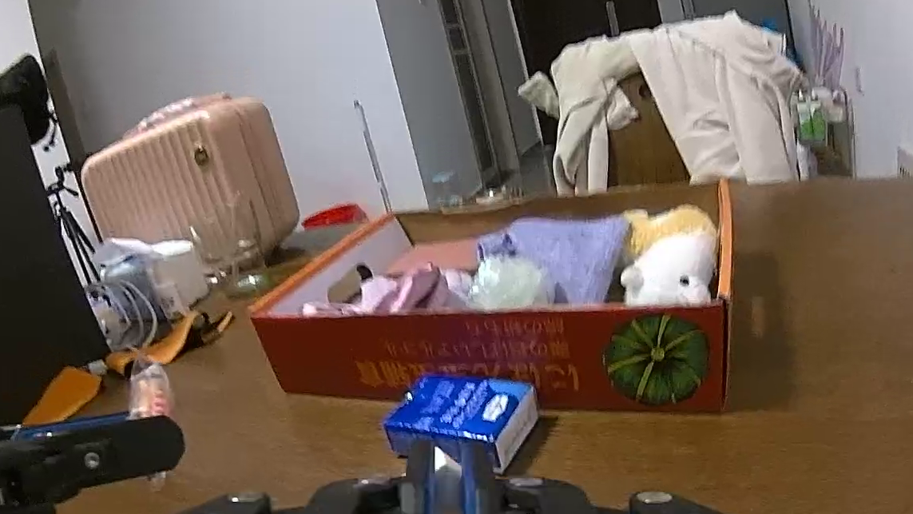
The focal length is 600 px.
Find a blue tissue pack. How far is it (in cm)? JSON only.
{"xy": [462, 412], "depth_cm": 32.9}
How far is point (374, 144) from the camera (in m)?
3.058
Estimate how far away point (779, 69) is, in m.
0.943
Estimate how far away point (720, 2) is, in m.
2.486
